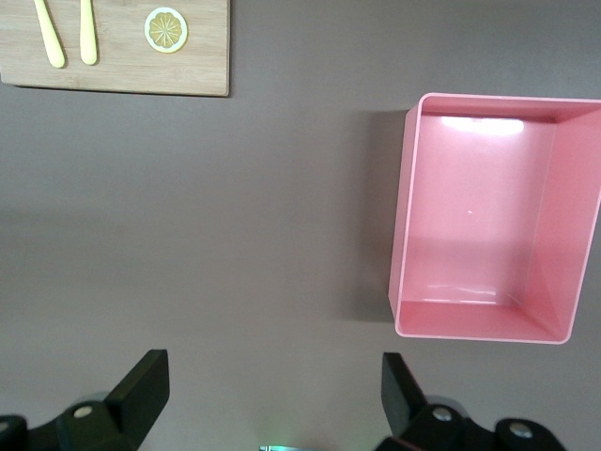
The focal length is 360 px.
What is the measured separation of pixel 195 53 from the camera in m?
0.510

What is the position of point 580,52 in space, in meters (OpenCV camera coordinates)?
(0.392, -0.247, 0.508)

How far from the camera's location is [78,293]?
617mm

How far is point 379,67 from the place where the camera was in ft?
1.713

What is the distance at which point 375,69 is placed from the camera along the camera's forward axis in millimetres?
523

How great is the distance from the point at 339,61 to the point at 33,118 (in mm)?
476

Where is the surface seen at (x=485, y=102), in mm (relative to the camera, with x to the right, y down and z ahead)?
(236, -160, 464)

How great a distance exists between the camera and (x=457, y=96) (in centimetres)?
43.9

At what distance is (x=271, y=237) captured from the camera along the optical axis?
583mm

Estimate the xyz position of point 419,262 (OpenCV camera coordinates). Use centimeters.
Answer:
(18.7, 5.7, 58.3)

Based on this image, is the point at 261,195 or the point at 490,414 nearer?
the point at 261,195

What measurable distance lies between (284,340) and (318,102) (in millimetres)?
391

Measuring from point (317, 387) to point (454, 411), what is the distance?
1.906 ft

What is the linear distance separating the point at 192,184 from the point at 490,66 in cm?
47.4

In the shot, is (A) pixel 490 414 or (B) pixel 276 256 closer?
(B) pixel 276 256

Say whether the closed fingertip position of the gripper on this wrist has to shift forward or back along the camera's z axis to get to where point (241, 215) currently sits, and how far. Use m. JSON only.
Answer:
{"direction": "forward", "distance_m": 0.413}

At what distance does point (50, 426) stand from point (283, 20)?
1.776 ft

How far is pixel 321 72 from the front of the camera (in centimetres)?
52.7

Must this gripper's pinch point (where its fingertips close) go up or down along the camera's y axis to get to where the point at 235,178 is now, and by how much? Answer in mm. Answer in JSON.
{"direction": "up", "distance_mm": 134}

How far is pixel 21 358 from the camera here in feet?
2.126

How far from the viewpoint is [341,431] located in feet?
2.156

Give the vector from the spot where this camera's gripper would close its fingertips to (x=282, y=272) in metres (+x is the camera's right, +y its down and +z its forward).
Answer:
(-0.023, 0.015, 0.431)

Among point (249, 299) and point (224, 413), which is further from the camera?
point (224, 413)

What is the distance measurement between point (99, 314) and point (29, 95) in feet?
1.198

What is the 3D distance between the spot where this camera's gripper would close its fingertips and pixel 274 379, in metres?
0.520
